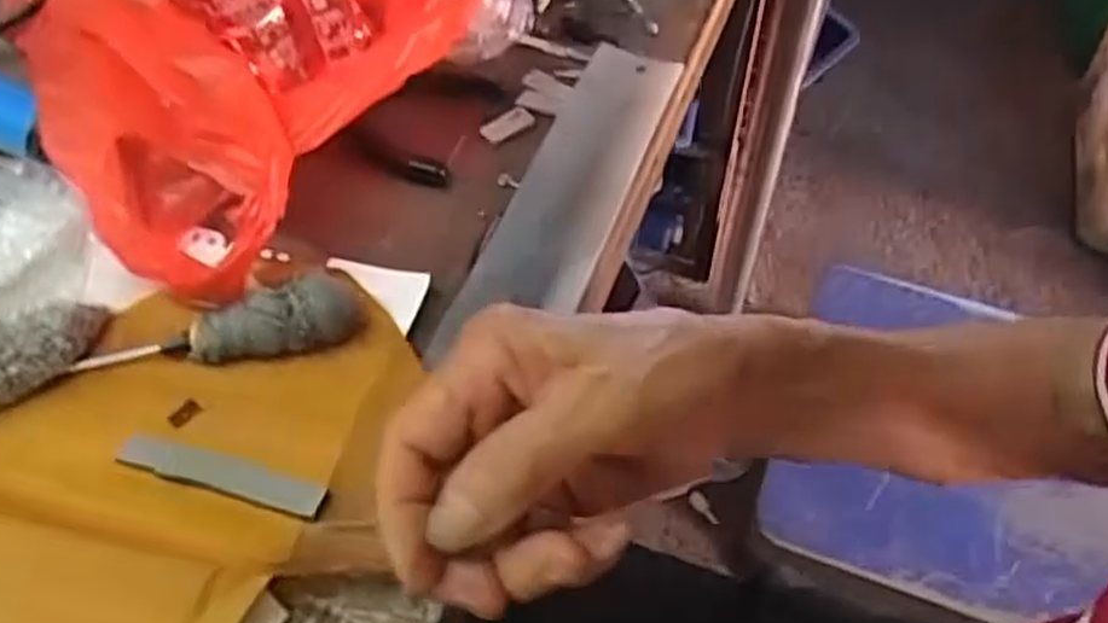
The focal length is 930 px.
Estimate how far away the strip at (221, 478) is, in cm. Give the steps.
Opposite edges: (121, 445), (323, 504)
Actual size ≈ 8.1 cm
Apparent size = √((323 - 121)² + (504 - 445)²) = 210 px
Depth = focal length × actual size / apparent size = 930 × 8.1 / 210 = 35.9 cm
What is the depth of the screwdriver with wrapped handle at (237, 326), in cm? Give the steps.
Opposite edges: (75, 373), (356, 287)
Actual size ≈ 12.4 cm
Apparent size = √((356 - 75)² + (373 - 287)²) = 294 px
Depth = focal length × actual size / apparent size = 930 × 12.4 / 294 = 39.2 cm
